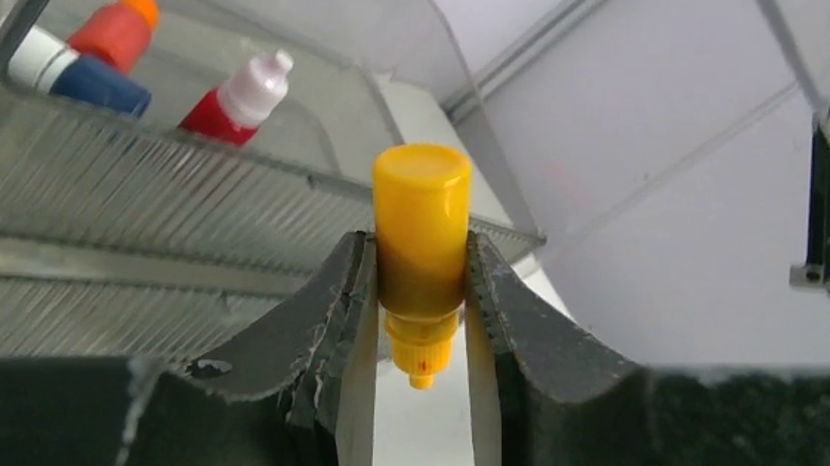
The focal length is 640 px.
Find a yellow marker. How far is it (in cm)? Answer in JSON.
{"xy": [423, 172], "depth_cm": 12.3}
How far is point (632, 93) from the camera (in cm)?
75.2
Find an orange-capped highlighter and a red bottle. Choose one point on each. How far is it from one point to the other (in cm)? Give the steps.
Orange-capped highlighter: pixel (110, 39), depth ≈ 21.3 cm
Red bottle: pixel (235, 105), depth ≈ 20.8 cm
Difference across the image ≈ 4.9 cm
Depth difference = 21.3 - 20.8 = 0.5 cm
Total distance = √(difference across the image² + depth difference²) = √(4.9² + 0.5²) = 4.9 cm
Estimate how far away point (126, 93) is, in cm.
19.9
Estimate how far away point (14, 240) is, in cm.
16.6
